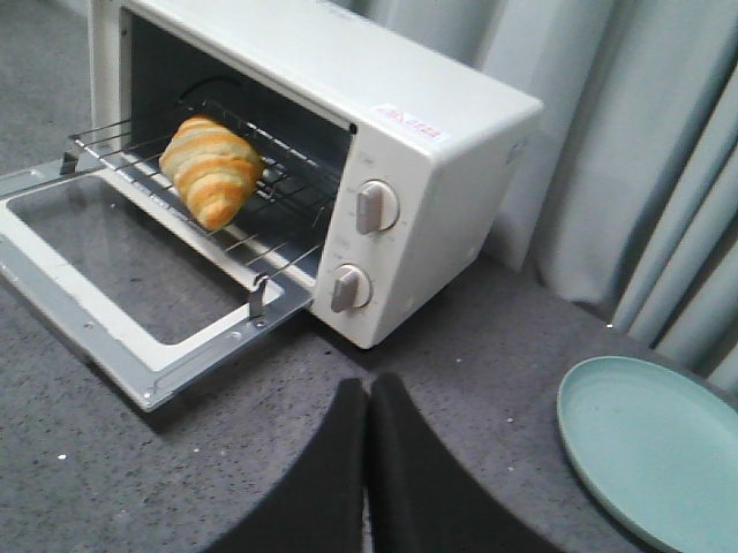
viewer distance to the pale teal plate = 0.499m
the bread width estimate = 0.083m
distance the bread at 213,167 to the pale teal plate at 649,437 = 0.438m
